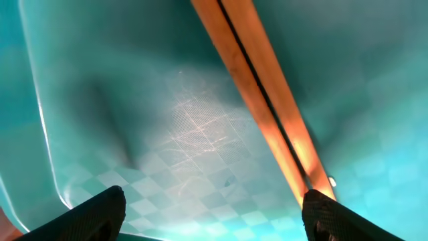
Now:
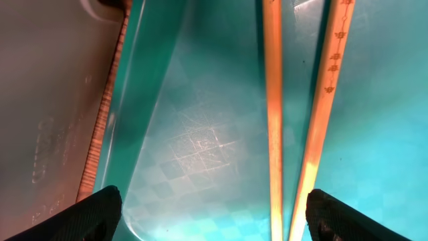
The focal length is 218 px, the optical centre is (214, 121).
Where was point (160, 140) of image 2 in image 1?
[58, 97]
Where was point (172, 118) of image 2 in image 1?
[58, 63]
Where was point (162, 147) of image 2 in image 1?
[65, 108]
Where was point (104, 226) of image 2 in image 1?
on the gripper
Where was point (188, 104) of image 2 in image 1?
[69, 36]
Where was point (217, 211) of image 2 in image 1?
[167, 182]
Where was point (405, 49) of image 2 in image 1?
out of view
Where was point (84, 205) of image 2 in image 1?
on the gripper
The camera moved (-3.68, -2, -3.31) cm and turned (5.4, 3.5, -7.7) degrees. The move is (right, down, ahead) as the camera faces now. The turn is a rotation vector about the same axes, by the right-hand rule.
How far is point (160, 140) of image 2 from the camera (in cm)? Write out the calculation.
Same point in image 1: (58, 97)
Lens distortion: small
Corrected for the turn = (58, 97) rotated by (-5.4, -3.5, 7.7) degrees = (42, 95)
Disparity in x = 42 - 160 = -118 px
Pixels from centre = 42 - 214 = -172 px
Depth = (focal length * move right - pixels from centre * move ahead) / disparity = (218 * (-3.68) - (-172) * (-3.31)) / (-118) = (-802.24 - 569.32) / (-118) = -1371.56 / (-118) = 11.6 cm
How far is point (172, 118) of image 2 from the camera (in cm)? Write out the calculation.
Same point in image 1: (58, 63)
Lens distortion: small
Corrected for the turn = (58, 63) rotated by (-5.4, -3.5, 7.7) degrees = (49, 61)
Disparity in x = 49 - 172 = -123 px
Pixels from centre = 49 - 214 = -165 px
Depth = (focal length * move right - pixels from centre * move ahead) / disparity = (218 * (-3.68) - (-165) * (-3.31)) / (-123) = (-802.24 - 546.15) / (-123) = -1348.39 / (-123) = 11.0 cm
